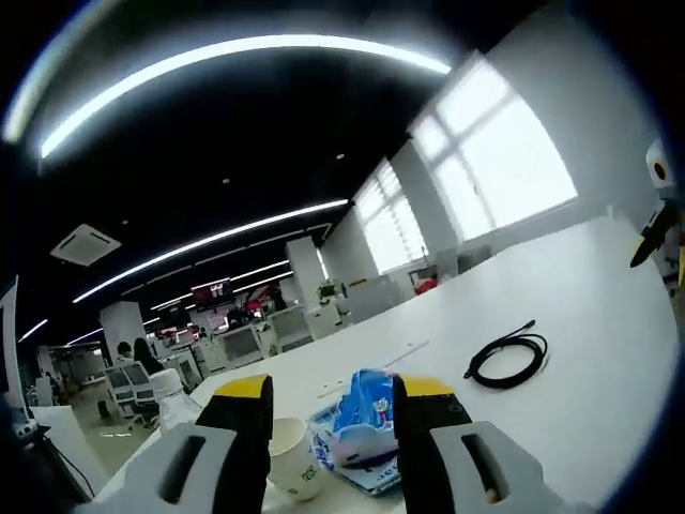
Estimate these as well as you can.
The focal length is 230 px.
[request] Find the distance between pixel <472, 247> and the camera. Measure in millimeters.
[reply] 2470
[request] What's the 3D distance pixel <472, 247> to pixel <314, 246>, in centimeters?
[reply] 445.6
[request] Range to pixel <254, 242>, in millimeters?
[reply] 5455
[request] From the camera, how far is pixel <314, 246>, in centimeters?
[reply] 624.6
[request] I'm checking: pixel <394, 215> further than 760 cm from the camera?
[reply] no
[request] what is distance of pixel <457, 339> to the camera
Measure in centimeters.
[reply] 43.4
